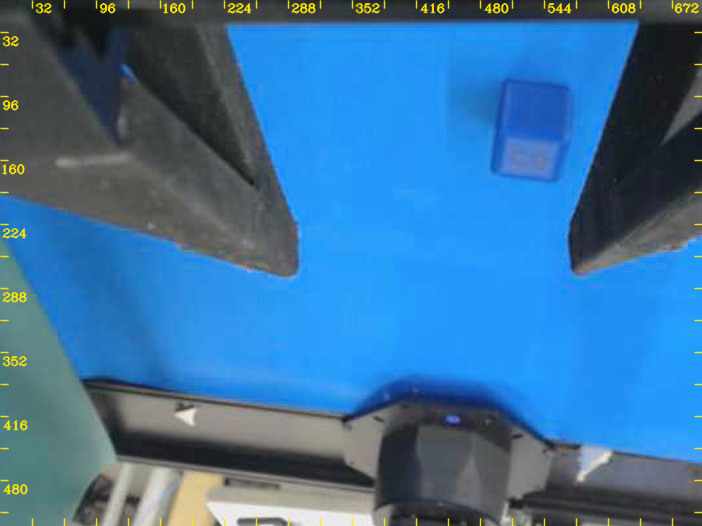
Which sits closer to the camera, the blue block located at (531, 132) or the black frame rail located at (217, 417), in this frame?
the blue block

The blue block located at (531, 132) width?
3.8 cm

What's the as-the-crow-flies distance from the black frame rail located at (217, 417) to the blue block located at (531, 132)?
53.8 cm

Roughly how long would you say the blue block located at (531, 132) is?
5.5 cm

